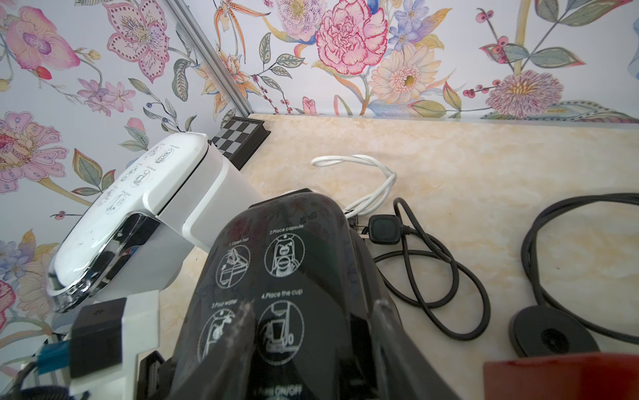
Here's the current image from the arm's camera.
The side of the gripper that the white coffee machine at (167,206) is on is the left.
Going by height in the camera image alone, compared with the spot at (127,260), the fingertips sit lower.
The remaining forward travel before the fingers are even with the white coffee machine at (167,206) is 131 mm.
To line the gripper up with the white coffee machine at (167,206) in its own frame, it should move 147 mm to the left and 24 mm down.
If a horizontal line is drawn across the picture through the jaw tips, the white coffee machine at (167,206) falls above it.
